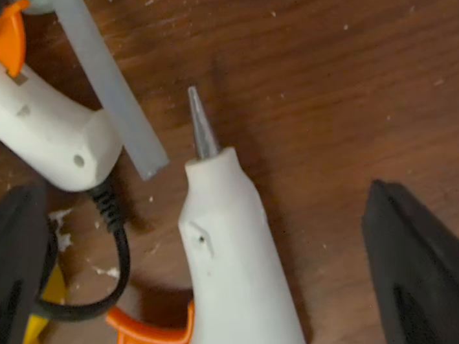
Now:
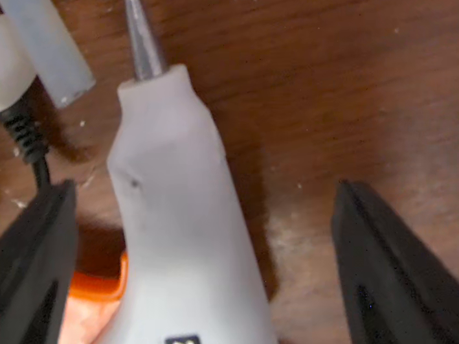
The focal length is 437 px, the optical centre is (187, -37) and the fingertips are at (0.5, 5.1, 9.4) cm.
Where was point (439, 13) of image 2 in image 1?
[418, 105]
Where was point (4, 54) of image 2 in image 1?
[102, 140]
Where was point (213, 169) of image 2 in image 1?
[259, 228]
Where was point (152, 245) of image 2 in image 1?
[216, 289]
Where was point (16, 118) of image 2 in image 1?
[103, 194]
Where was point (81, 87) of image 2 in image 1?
[160, 164]
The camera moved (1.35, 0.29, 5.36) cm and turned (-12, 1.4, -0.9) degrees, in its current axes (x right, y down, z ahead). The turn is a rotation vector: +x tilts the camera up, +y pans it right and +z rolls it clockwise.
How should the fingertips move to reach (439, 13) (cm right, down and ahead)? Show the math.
Same point in image 1: (418, 105)
Lens distortion: small
Corrected for the turn = (418, 105) rotated by (12, -1.4, 0.9) degrees = (393, 11)
Parallax in x = 393 - 439 = -46 px
Pixels from centre = 393 - 187 = 206 px
Depth = (focal length × move right - pixels from centre × move ahead) / parallax = (437 × 1.35 - 206 × 5.36) / (-46) = (589.95 - 1104.16) / (-46) = -514.21 / (-46) = 11.2 cm
Right of the camera = (x - centre x) × depth / focal length = (439 - 187) × 11.2 / 437 = 6.5 cm
Down from the camera = (y - centre y) × depth / focal length = (13 - (-37)) × 11.2 / 437 = 1.3 cm
From the fingertips = (right, down, depth) - fingertips = (6.5, 1.3, 11.2) - (0.5, 5.1, 9.4) = (6.0, -3.8, 1.8) cm
Would closing now pinch that exact spot? no
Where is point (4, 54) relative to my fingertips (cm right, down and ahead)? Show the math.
Same point in image 1: (102, 140)
Lens distortion: small
Corrected for the turn = (102, 140) rotated by (12, -1.4, 0.9) degrees = (94, 40)
Parallax in x = 94 - 4 = 90 px
Pixels from centre = 94 - 187 = -93 px
Depth = (focal length × move right - pixels from centre × move ahead) / parallax = (437 × 1.35 - (-93) × 5.36) / 90 = (589.95 - (-498.48)) / 90 = 1088.43 / 90 = 12.1 cm
Right of the camera = (x - centre x) × depth / focal length = (4 - 187) × 12.1 / 437 = -5.1 cm
Down from the camera = (y - centre y) × depth / focal length = (54 - (-37)) × 12.1 / 437 = 2.5 cm
From the fingertips = (right, down, depth) - fingertips = (-5.1, 2.5, 12.1) - (0.5, 5.1, 9.4) = (-5.6, -2.6, 2.7) cm
Would closing now pinch that exact spot? no
